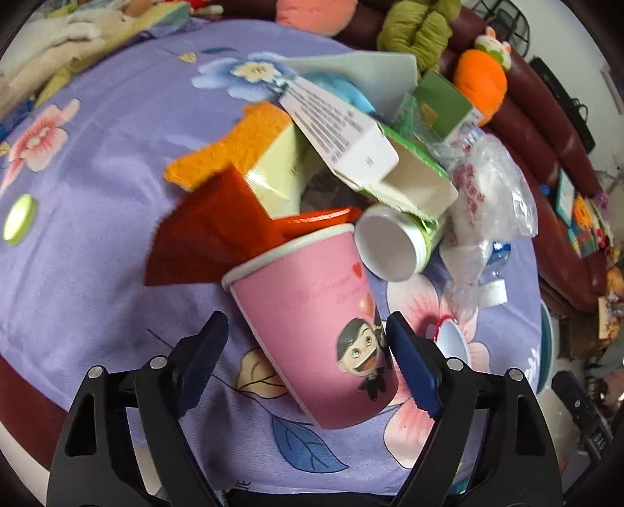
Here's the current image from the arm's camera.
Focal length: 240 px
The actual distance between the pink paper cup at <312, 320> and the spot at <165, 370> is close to 58 mm.
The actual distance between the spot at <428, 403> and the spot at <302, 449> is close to 84 mm.
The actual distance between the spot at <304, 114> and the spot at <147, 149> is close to 139 mm.
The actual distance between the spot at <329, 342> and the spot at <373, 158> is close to 78 mm.
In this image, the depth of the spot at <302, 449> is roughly 103 mm.
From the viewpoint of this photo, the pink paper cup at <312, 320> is 91 mm away.
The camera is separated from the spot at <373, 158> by 94 mm.
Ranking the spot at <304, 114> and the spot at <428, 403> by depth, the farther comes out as the spot at <304, 114>.
